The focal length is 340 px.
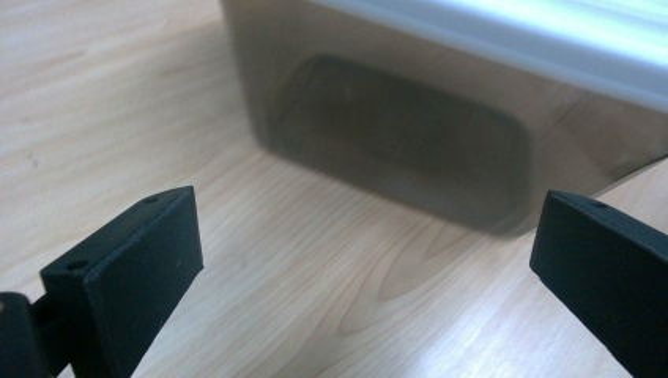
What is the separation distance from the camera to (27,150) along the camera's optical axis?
0.208 meters

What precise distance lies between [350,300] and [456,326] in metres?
0.057

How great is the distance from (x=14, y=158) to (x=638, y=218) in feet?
1.319

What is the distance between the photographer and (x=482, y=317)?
183mm

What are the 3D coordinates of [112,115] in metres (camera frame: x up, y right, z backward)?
(0.050, -0.151, -0.231)

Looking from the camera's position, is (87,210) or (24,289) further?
(87,210)

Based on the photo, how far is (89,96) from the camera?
0.238 metres

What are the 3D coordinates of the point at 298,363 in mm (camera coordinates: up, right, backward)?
(-82, -17, -160)

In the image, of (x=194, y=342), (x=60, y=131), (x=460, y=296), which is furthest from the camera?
(x=60, y=131)

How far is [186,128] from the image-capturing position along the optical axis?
0.233 meters

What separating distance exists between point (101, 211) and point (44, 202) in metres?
0.032

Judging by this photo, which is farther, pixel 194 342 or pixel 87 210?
pixel 87 210

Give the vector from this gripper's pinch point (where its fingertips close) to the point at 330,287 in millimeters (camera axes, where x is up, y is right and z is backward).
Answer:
(-45, -12, -70)

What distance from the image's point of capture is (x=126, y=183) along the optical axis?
0.204 meters

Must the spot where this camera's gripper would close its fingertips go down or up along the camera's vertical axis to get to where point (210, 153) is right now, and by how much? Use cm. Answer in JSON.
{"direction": "up", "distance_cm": 3.1}

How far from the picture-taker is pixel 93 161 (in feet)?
0.688

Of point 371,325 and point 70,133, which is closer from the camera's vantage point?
point 371,325

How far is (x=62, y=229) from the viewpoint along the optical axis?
184mm

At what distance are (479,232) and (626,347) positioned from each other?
5.98 inches

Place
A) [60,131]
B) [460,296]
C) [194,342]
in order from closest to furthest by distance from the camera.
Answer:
[194,342] → [460,296] → [60,131]

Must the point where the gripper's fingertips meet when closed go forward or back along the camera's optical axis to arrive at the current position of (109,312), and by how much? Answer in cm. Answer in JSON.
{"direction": "back", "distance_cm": 5.7}

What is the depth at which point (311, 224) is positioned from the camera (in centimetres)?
20.4

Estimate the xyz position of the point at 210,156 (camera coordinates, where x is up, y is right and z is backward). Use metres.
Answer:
(0.021, -0.081, -0.223)

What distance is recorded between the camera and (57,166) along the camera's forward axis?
205 mm

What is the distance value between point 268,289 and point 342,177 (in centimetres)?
8.4

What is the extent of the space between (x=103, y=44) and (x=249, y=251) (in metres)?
0.218

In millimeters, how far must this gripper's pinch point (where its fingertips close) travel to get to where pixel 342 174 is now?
109
